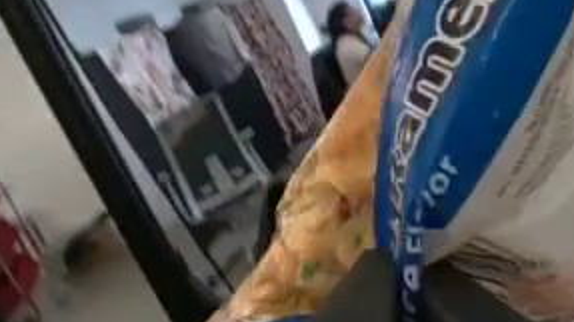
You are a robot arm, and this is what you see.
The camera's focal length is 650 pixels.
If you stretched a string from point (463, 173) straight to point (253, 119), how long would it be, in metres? Approximately 4.31 m
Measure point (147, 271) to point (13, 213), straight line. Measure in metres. Approximately 3.74 m
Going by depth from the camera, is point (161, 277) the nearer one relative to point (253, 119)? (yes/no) Yes
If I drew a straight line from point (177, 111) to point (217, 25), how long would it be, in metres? Approximately 0.74 m
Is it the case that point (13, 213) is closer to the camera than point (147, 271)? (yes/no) No
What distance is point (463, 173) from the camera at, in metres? Approximately 0.10 m
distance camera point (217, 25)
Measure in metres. Approximately 4.39 m
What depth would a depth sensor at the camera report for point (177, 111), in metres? Approximately 4.02 m
